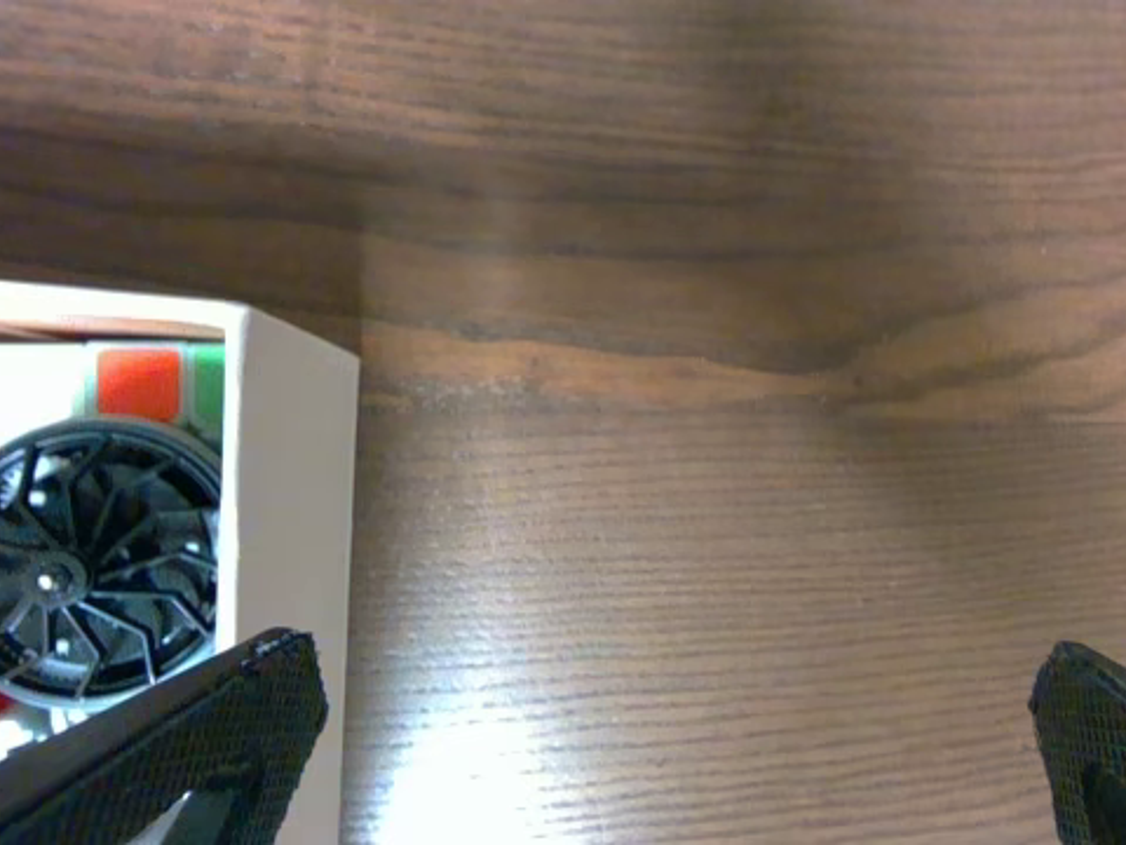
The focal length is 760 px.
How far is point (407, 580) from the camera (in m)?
0.221
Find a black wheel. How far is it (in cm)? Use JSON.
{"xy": [73, 543], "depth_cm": 13.1}
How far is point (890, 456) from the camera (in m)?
0.254
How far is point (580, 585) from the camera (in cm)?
23.2
